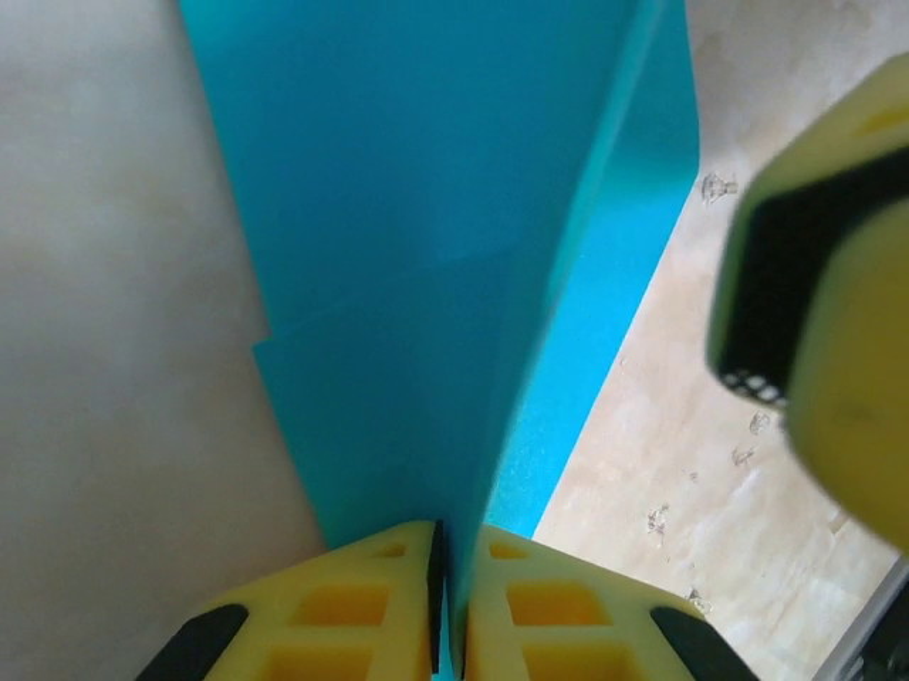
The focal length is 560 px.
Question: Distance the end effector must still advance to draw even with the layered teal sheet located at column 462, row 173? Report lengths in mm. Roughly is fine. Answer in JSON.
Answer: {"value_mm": 17}

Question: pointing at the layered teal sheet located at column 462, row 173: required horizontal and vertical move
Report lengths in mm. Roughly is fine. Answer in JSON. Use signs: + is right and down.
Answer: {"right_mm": 2, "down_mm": -58}

